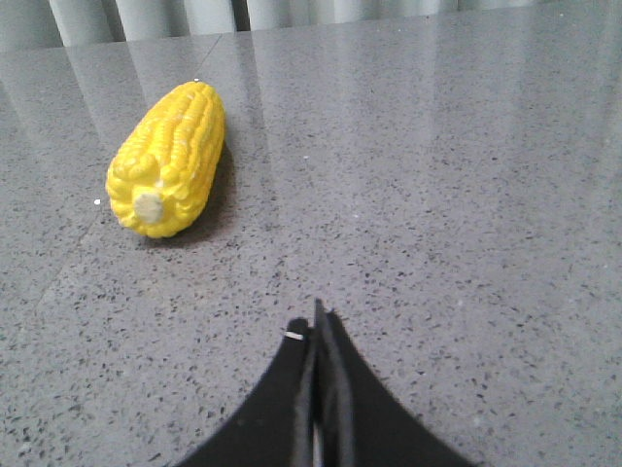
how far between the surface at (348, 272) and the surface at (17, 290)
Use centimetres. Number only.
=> 15.7
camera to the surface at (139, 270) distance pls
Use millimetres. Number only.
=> 233
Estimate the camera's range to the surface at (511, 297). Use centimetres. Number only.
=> 19.6
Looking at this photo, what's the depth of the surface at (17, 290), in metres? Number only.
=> 0.229
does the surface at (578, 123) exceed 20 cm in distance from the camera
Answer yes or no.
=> yes
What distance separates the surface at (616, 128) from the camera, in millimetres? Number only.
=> 314
